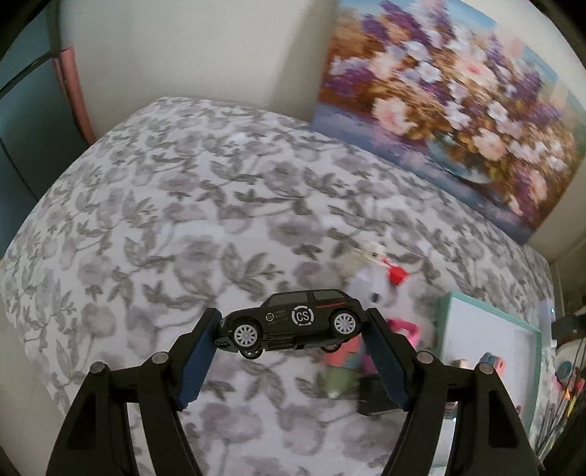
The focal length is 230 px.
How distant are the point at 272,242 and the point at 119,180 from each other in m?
0.325

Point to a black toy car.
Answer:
[294, 325]

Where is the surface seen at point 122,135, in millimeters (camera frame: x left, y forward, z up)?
(426, 426, 266)

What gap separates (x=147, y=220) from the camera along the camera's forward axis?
29.9cm

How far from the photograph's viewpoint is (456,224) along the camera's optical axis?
1.189 feet

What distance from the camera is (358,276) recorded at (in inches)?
9.67

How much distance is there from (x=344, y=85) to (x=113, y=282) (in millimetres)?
506

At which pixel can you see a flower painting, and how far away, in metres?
(453, 103), 0.296 metres

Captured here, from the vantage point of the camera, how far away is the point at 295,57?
0.412m

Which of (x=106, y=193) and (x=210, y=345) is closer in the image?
(x=210, y=345)

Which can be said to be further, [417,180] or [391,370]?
[417,180]

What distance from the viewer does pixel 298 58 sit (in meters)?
0.410

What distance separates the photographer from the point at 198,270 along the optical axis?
0.875ft

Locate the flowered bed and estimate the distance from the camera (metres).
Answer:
(158, 202), 0.319 metres

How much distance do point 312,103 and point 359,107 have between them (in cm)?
14.0

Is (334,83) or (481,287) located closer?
(481,287)

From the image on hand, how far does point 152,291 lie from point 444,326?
0.366 m

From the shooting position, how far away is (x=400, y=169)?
1.401 ft

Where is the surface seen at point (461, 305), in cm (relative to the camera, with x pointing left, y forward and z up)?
(-24.7, 26.4, -9.5)

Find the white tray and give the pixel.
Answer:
[491,331]

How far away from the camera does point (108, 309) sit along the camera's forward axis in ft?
0.719
